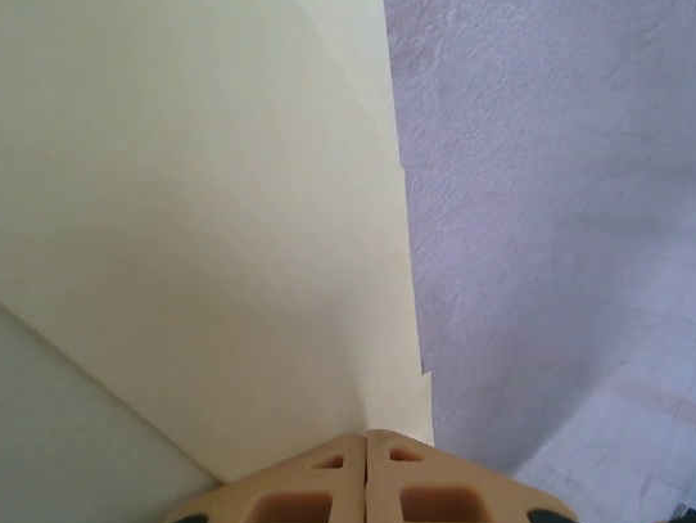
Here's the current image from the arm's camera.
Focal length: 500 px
- depth separation the yellow paper at (209,222) to pixel (608,99): 73 mm
- pixel (527,279) z-depth: 127 mm
- distance between the yellow paper at (209,222) and pixel (421,291): 48 mm
